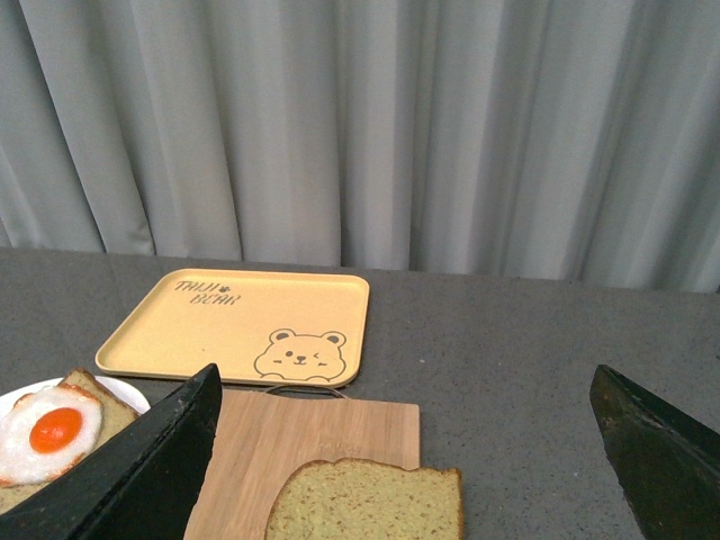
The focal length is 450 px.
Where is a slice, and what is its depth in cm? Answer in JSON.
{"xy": [349, 497], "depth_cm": 35.1}
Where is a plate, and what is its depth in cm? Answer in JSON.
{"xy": [136, 396], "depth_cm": 43.9}
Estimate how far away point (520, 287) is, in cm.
67.7
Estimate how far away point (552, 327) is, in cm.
58.8
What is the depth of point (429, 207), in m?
0.70
